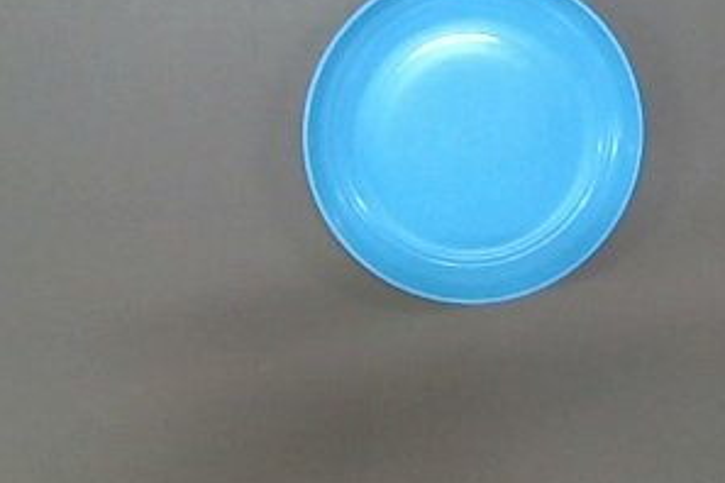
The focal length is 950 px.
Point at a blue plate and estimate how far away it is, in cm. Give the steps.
Pixel: (472, 128)
Edge pixels: (352, 254), (592, 15)
Apparent span = sqrt((592 - 352)**2 + (254 - 15)**2) = 339 px
True span ~ 19.7 cm
Distance = focal length * true span / apparent span = 950 * 19.7 / 339 = 55.2 cm
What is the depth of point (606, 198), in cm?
56.1
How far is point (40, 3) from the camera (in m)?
0.560
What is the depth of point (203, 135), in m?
0.573
